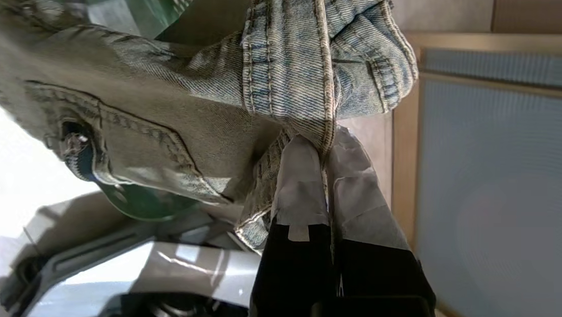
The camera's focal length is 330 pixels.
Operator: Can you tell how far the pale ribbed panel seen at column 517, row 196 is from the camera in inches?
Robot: 33.1 inches
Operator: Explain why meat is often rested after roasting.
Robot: Resting lets the juices settle so that less liquid runs out when the meat is sliced.
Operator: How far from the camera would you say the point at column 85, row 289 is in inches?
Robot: 20.2 inches
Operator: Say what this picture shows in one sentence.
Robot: A two-fingered gripper pinches a piece of faded denim clothing in an indoor space.
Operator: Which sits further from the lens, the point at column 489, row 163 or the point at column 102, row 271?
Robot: The point at column 489, row 163
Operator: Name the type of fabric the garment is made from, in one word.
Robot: Denim
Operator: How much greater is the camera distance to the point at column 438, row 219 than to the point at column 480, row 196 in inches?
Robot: 6.2 inches
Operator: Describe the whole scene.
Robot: A gripper with black jaws and grey-covered tips is holding a faded denim garment. Green objects can be seen behind the fabric, with a bright white area at the left. On the right is a pale bluish-grey panel with a light brown frame.
